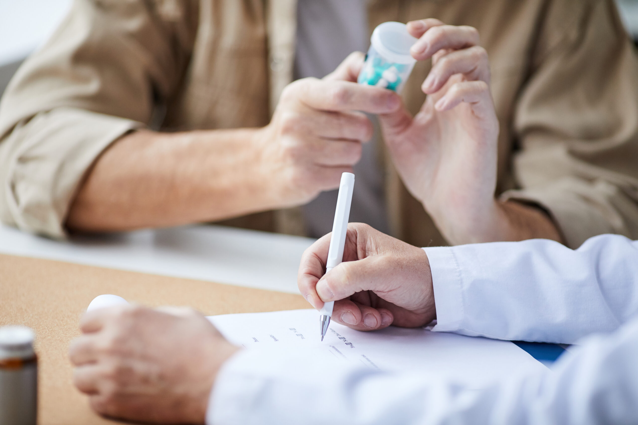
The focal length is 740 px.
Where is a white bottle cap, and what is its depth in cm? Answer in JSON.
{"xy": [393, 42], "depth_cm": 68.1}
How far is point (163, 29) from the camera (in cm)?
97.1
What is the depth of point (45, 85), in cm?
87.5
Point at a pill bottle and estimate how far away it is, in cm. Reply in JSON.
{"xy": [388, 57], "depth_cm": 68.6}
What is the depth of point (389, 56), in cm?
68.4
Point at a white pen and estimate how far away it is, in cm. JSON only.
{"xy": [337, 240], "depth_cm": 55.4}
